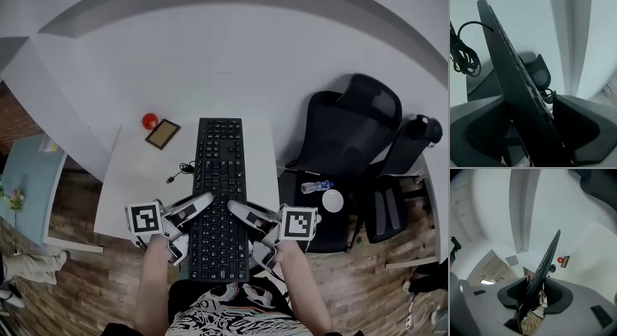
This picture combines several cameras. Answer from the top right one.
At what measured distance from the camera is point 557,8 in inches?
19.24

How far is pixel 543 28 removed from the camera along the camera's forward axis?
22.92 inches

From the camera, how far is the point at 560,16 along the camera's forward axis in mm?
543

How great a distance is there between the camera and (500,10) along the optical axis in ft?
1.352

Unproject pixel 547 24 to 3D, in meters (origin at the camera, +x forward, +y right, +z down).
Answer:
(0.568, 0.085, -0.334)

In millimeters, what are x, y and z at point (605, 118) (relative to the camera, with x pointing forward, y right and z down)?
(71, 48, 26)

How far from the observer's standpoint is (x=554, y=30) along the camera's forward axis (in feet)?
2.046

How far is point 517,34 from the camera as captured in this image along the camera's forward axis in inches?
22.21

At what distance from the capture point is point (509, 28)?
1.684 ft

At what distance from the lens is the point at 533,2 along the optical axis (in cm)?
42.5

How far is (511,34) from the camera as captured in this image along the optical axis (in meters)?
0.548
